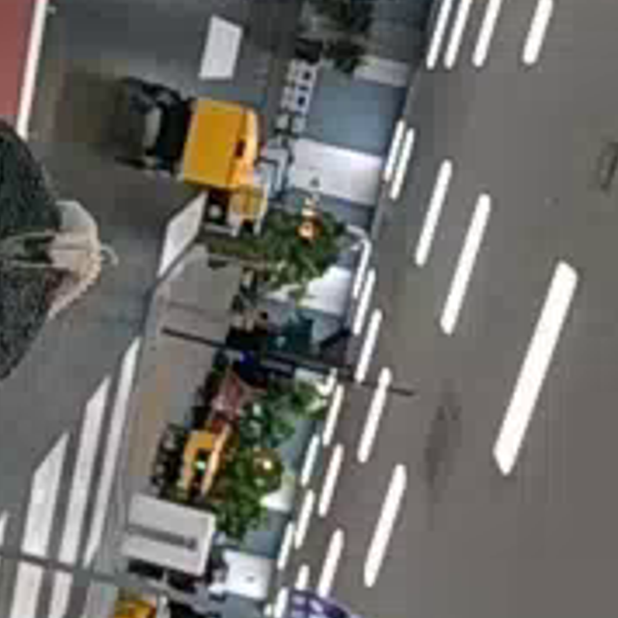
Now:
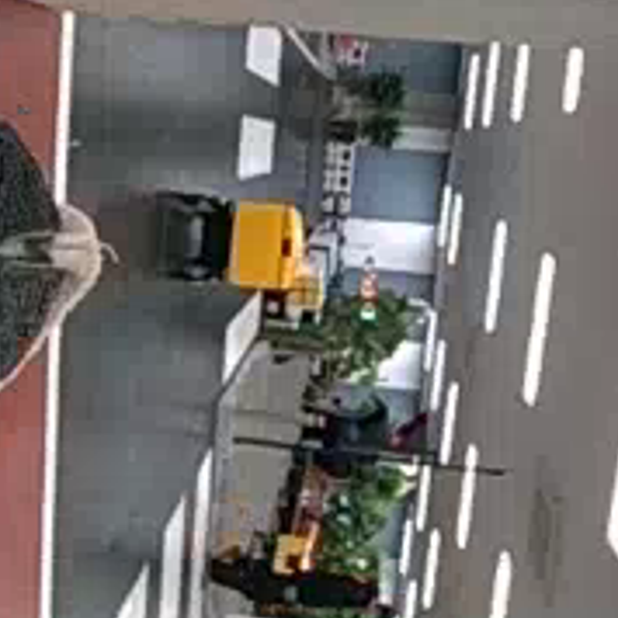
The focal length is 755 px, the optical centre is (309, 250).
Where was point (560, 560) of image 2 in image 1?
[450, 473]
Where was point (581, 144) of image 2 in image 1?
[532, 94]
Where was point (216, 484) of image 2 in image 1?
[141, 369]
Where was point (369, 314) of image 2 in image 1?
[307, 232]
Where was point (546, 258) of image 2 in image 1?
[483, 198]
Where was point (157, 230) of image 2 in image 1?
[116, 116]
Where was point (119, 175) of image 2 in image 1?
[90, 54]
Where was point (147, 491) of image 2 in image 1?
[73, 367]
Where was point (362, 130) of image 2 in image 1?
[327, 51]
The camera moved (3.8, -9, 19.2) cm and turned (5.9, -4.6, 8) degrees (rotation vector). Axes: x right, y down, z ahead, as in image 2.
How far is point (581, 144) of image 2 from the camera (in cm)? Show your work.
Same point in image 1: (532, 94)
Lens distortion: small
Corrected for the turn = (532, 94) rotated by (-5.9, 4.6, -8) degrees = (576, 137)
Parallax in y = 137 - 144 = -7 px, too small to triangulate
Estimated depth ≈ 562.9 cm
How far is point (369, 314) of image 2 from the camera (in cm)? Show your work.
Same point in image 1: (307, 232)
Lens distortion: small
Corrected for the turn = (307, 232) rotated by (-5.9, 4.6, -8) degrees = (371, 306)
Parallax in y = 306 - 314 = -8 px, too small to triangulate
Estimated depth ≈ 932.4 cm
